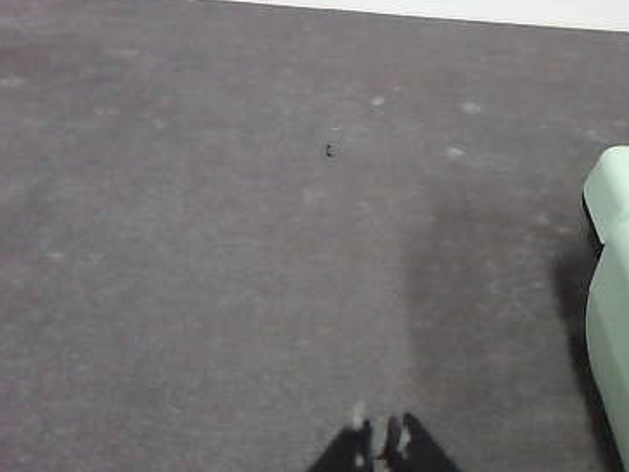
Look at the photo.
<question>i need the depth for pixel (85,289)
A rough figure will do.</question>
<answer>34 centimetres</answer>
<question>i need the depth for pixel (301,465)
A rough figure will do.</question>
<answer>26 centimetres</answer>
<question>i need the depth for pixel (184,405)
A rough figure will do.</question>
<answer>29 centimetres</answer>
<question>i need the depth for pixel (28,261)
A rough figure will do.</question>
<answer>36 centimetres</answer>
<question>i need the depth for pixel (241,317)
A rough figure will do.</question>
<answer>33 centimetres</answer>
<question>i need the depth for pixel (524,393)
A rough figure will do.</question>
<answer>29 centimetres</answer>
